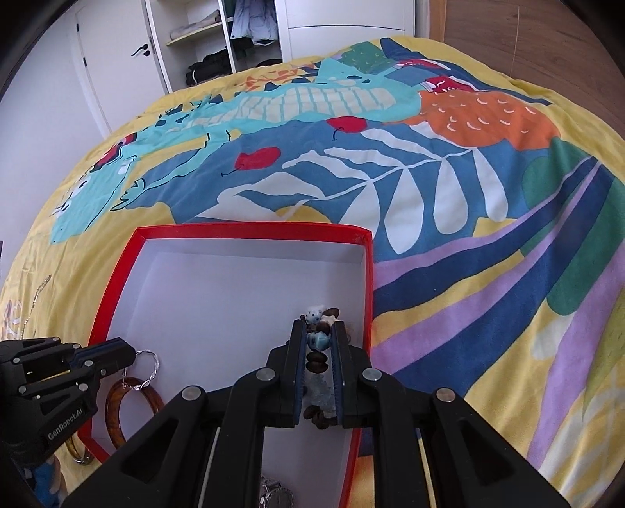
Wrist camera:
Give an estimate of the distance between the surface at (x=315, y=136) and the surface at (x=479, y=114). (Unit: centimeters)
24.6 cm.
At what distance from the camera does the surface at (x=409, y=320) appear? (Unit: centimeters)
14.3 cm.
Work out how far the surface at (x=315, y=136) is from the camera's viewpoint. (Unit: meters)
0.290 m.
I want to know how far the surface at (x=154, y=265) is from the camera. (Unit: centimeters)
19.7 cm.
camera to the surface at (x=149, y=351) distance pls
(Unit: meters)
0.151 m.
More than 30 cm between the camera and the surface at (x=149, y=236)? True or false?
False.
